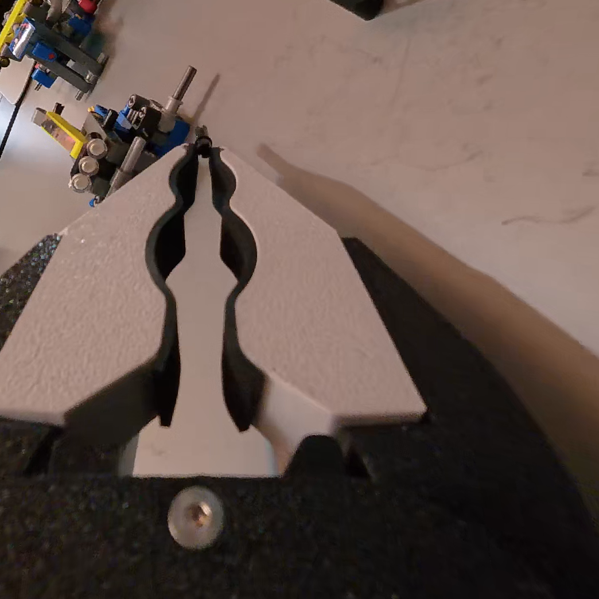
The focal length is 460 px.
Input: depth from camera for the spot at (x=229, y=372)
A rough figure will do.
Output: Its depth is about 81 millimeters.
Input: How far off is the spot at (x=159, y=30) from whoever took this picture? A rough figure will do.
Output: 231 millimeters.
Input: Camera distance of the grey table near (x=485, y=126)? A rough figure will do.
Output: About 118 millimeters from the camera.
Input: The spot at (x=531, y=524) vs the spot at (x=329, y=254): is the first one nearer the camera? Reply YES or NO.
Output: YES
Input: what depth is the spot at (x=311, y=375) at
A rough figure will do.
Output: Around 75 millimeters.
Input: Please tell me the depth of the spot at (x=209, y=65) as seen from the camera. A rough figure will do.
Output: That's 195 millimeters.
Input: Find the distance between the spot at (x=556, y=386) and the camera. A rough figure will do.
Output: 107 millimeters from the camera.
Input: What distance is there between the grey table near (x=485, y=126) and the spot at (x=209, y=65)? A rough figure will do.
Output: Roughly 132 millimeters in a straight line.
